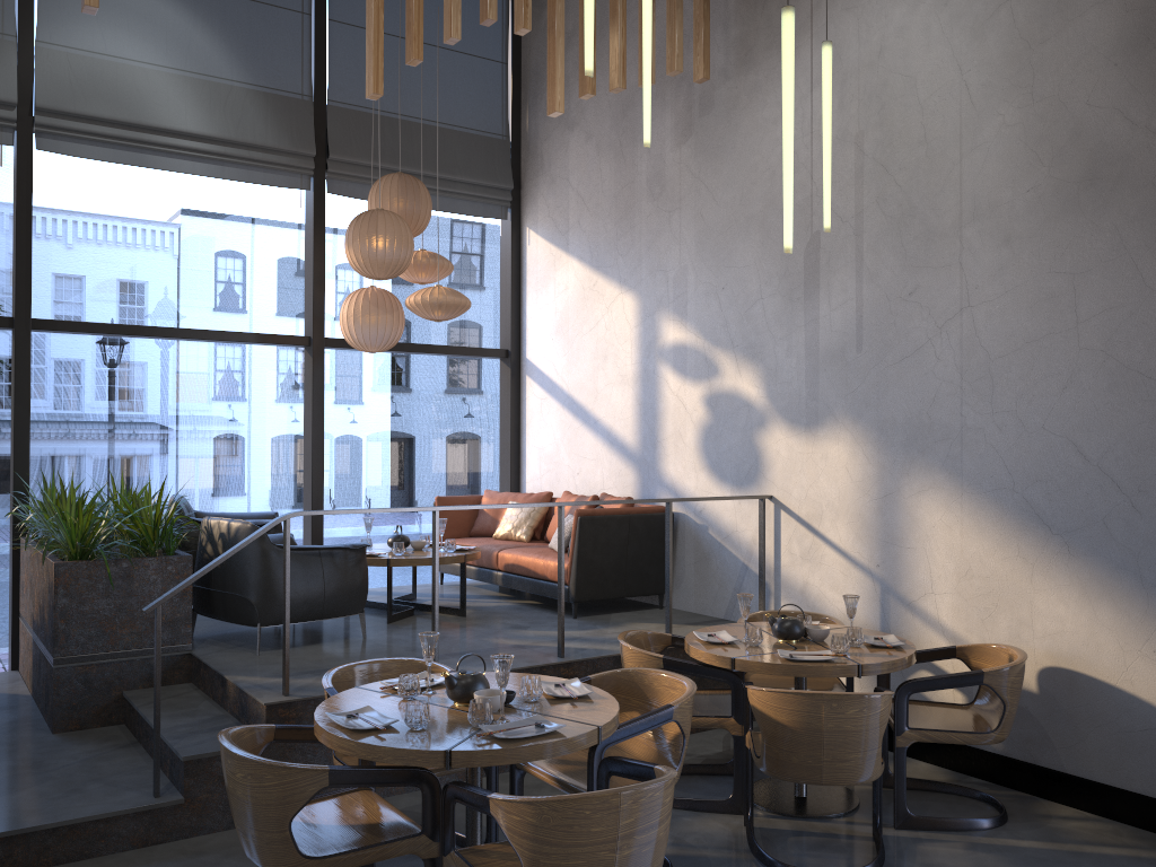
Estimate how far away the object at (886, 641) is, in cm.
479.7
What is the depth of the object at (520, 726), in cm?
328.9
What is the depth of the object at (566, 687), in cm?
382.5
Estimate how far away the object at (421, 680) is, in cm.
393.4
